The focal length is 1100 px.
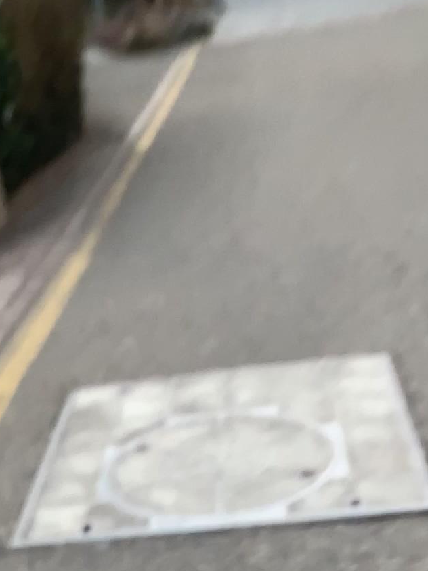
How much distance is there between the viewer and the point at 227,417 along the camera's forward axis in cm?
335

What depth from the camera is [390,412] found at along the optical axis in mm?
3240

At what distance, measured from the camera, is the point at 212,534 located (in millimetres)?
2703

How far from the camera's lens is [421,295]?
14.0 ft

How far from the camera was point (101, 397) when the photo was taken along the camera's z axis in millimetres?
3642

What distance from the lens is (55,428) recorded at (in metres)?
3.45

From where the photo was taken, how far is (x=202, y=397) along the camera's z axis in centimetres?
353
